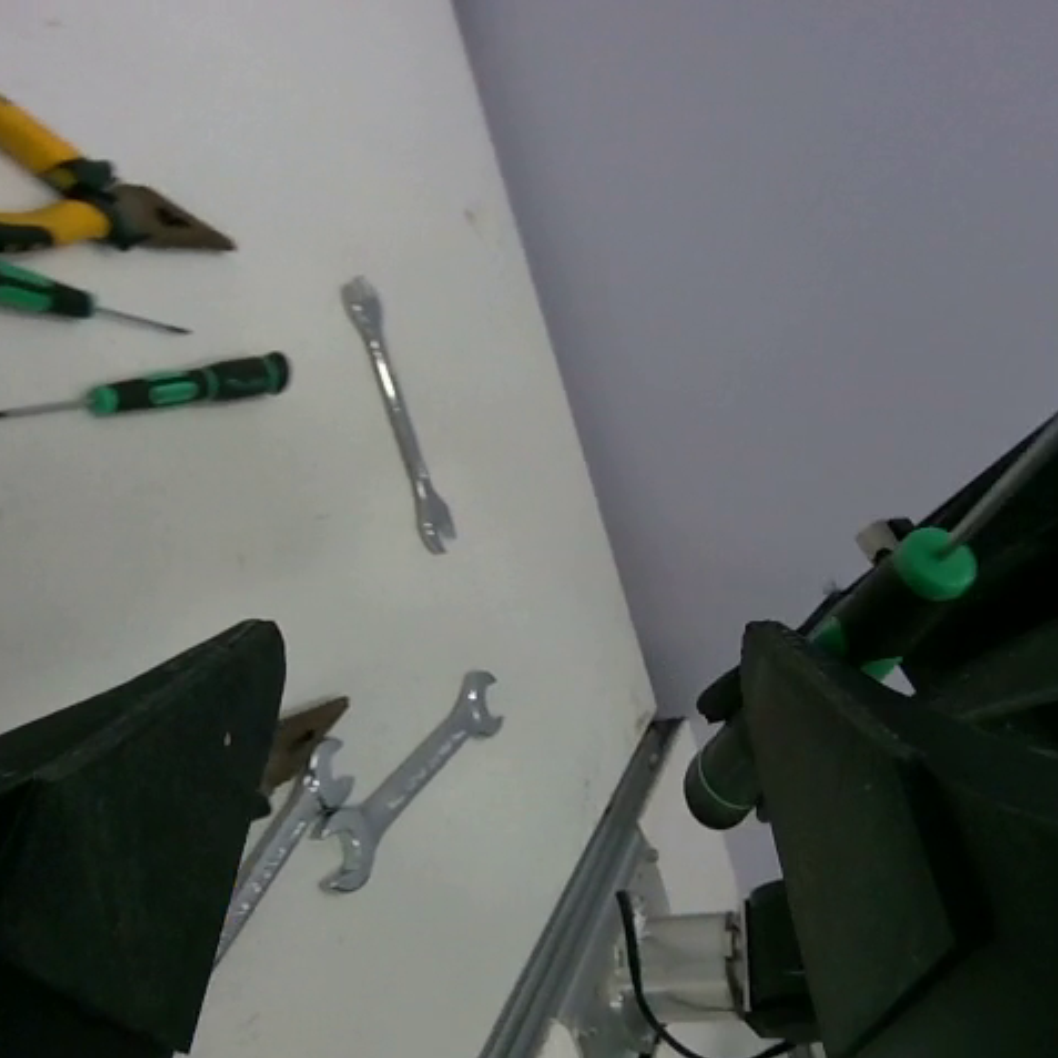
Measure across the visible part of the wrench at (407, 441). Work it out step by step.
Real span ≈ 15.7 cm
Edges: (355, 280), (444, 552)
Apparent span = √((444 − 355)² + (552 − 280)²) = 286 px
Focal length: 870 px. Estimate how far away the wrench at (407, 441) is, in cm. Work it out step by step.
Distance from the camera = focal length × real span ÷ apparent span = 870 × 15.7 ÷ 286 = 47.8 cm
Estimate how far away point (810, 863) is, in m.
0.12
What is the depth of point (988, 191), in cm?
67.4
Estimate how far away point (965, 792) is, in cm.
7.3
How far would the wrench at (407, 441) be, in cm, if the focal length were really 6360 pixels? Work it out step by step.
Distance from the camera = focal length × real span ÷ apparent span = 6360 × 15.7 ÷ 286 = 349.1 cm
